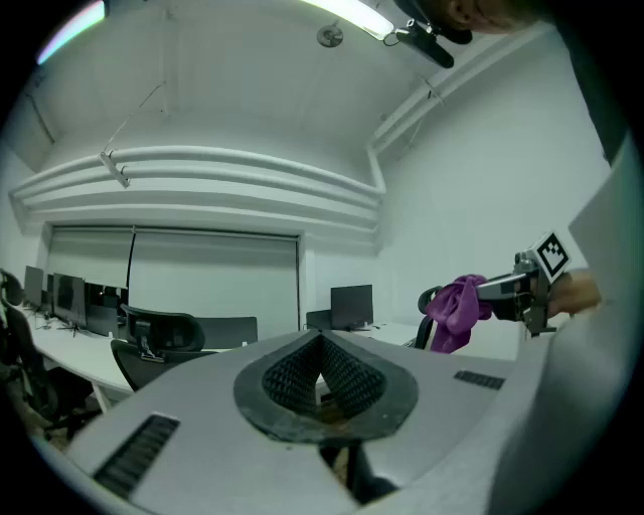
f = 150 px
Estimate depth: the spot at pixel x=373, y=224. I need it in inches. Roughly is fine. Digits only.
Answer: 78
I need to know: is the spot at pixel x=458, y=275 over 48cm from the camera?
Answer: Yes.
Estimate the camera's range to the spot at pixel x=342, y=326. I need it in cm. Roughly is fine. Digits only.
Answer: 125
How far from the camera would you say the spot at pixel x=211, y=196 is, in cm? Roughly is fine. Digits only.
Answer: 113
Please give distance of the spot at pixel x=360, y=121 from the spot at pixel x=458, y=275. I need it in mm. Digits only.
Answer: 2250
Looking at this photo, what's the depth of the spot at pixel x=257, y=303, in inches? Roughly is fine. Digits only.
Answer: 54
